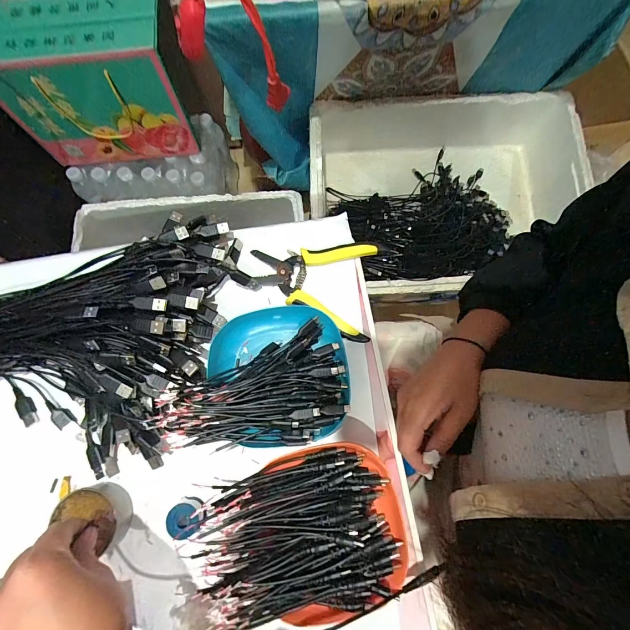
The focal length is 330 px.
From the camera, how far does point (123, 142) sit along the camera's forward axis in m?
0.704

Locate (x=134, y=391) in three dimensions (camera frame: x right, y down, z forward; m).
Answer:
(-0.183, 0.078, 0.329)

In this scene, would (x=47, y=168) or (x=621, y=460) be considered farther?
(x=47, y=168)

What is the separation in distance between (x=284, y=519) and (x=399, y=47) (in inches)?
28.89

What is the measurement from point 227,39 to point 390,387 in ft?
1.792

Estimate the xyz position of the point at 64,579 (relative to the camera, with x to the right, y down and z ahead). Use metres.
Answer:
(-0.166, 0.175, 0.216)

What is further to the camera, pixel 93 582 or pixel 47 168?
pixel 47 168

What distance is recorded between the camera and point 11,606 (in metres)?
0.201

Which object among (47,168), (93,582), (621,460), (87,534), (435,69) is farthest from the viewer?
(47,168)

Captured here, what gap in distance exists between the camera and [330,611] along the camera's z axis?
0.279 m

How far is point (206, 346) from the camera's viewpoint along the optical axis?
1.221 feet

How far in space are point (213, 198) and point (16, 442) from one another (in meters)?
0.561

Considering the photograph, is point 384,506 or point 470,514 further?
point 384,506

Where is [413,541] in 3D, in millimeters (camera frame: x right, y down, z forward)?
(96, 220, 316)

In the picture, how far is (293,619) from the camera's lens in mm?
274

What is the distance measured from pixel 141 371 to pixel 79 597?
0.568ft

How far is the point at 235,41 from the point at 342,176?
0.400m

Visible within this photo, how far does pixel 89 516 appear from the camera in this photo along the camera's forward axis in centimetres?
30.6

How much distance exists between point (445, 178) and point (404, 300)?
36.0cm

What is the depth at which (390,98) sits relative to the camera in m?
0.695

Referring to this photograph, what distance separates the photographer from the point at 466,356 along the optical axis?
0.323 m

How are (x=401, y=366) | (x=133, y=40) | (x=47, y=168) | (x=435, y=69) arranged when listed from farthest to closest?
(x=47, y=168) → (x=435, y=69) → (x=133, y=40) → (x=401, y=366)

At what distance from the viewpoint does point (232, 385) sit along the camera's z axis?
0.326m
